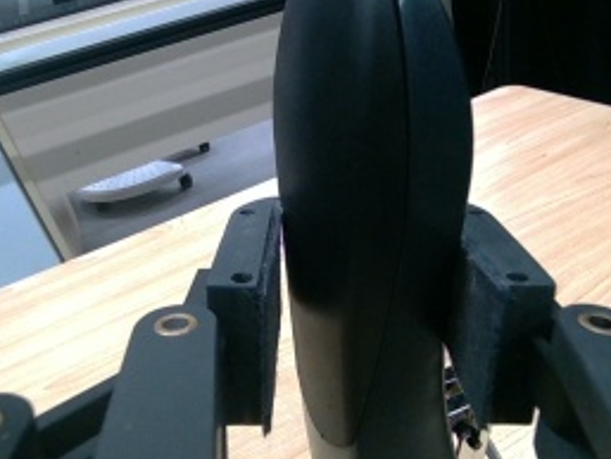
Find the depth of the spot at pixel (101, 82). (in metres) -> 1.409
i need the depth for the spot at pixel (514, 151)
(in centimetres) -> 55.2
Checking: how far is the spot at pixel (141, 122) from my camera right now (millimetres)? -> 1526
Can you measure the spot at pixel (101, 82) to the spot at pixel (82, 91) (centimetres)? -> 5.7
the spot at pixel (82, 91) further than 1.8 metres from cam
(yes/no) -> No
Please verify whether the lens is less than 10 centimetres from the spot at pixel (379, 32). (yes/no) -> Yes
